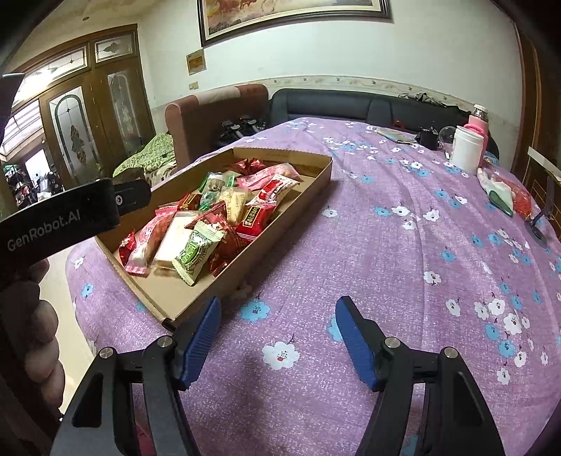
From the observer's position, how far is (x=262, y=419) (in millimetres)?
102

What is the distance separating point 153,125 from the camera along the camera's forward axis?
2.592 meters

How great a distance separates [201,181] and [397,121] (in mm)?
1259

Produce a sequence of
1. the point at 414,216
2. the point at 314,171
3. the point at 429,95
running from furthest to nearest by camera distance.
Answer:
the point at 429,95 > the point at 314,171 > the point at 414,216

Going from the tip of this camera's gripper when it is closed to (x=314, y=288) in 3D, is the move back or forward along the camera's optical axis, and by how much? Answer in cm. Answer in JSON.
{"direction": "forward", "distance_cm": 5.2}

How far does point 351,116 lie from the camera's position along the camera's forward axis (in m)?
1.294

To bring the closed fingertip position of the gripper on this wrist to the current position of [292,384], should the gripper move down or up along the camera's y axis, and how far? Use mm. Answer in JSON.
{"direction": "down", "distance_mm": 59}

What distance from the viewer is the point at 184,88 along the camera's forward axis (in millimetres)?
2034

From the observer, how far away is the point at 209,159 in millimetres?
355

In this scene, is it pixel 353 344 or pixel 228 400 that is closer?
pixel 353 344

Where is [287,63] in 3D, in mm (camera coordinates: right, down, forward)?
(86, -1579, 1418)

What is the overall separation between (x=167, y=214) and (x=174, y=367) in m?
0.224

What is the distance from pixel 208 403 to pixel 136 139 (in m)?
3.495

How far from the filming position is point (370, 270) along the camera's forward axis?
0.189 m

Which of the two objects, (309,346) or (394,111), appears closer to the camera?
(309,346)

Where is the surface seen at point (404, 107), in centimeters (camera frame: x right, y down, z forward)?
(88.0, -93.0, 108.0)

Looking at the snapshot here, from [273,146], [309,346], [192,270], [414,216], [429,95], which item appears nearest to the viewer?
[309,346]

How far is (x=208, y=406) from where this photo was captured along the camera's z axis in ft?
0.348

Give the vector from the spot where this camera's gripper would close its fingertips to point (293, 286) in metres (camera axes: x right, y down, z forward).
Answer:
(0.013, 0.002, 0.055)

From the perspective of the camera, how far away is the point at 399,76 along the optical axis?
1069mm

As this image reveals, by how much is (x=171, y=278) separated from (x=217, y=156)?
0.260m

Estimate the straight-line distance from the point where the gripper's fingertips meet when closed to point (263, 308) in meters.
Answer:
0.047

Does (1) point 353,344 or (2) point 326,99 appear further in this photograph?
(2) point 326,99

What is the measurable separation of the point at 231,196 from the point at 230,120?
4.642 feet

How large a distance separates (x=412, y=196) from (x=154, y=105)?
11.859 feet

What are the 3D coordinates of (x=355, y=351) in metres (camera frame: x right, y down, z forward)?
(0.034, 0.048, 0.081)

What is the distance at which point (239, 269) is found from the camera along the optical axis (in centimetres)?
17.5
